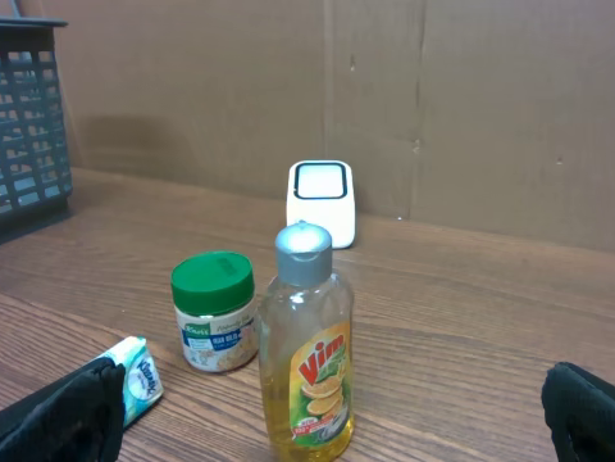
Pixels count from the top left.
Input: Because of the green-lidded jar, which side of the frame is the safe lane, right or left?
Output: right
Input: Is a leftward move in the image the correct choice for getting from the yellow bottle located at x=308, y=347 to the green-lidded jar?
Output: yes
